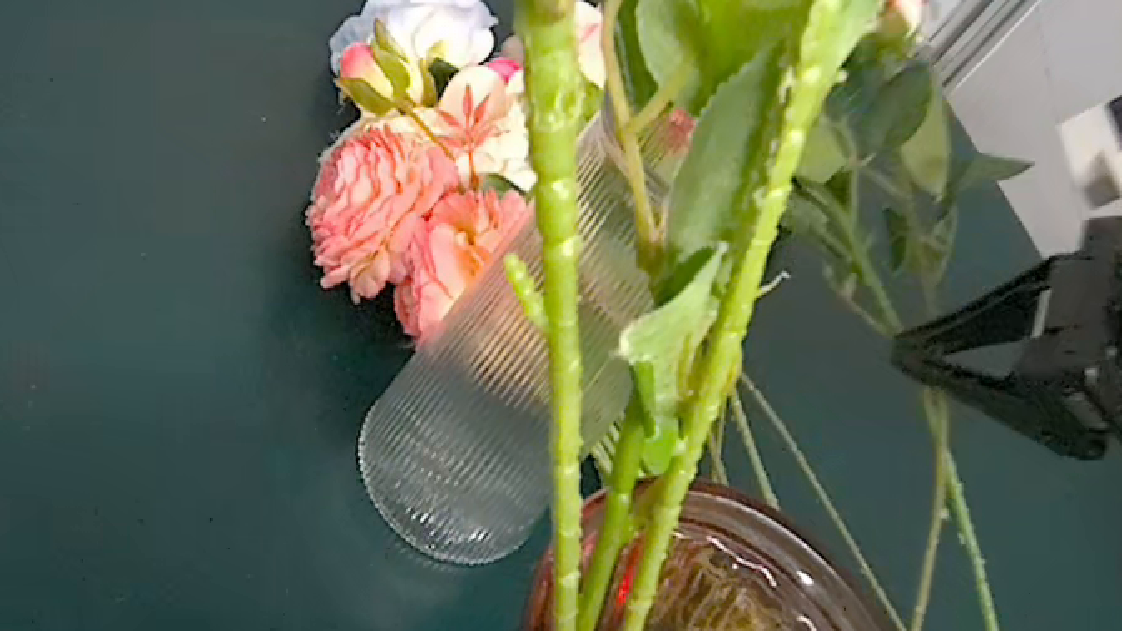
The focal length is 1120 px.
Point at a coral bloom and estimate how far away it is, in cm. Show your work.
Location: (440, 262)
Endpoints: (397, 311), (501, 193)
Apparent size = √((501 - 397)² + (311 - 193)²) = 157 px
Physical size ≈ 6.5 cm
Depth = focal length × physical size / apparent size = 1120 × 6.5 / 157 = 46.4 cm
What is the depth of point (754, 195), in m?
0.160
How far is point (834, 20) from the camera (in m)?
0.146
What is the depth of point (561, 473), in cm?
16.5
